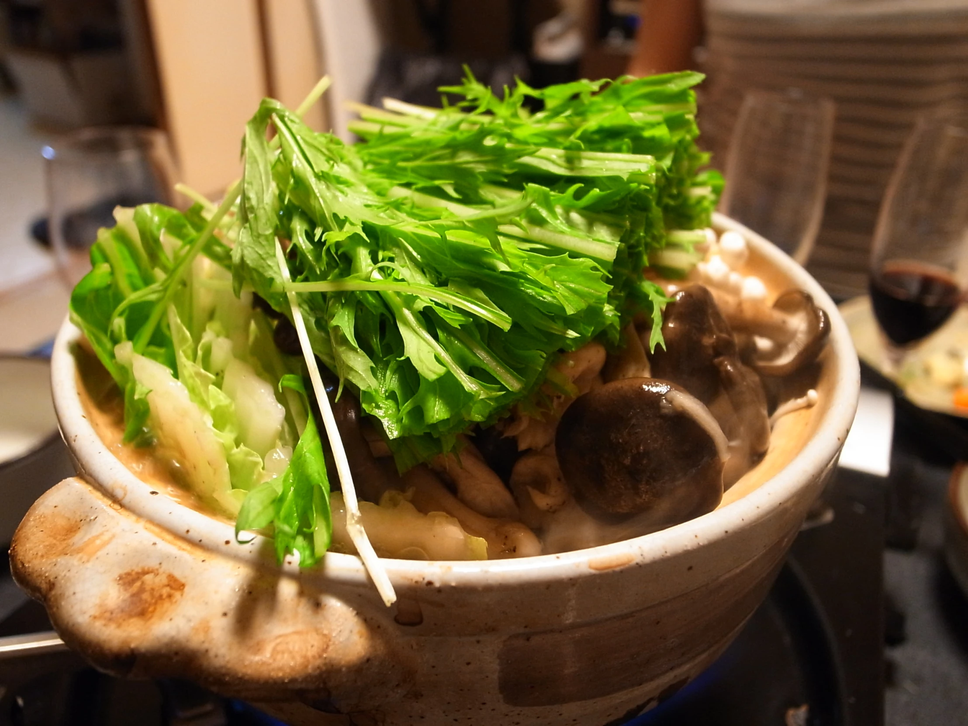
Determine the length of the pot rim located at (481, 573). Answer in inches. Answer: 8.1
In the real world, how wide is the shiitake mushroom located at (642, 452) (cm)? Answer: 5.1
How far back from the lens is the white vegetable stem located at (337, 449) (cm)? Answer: 28.4
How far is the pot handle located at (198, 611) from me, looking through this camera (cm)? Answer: 25.1
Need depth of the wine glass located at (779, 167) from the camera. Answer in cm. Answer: 61.3
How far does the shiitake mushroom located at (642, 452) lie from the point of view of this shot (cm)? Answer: 29.2
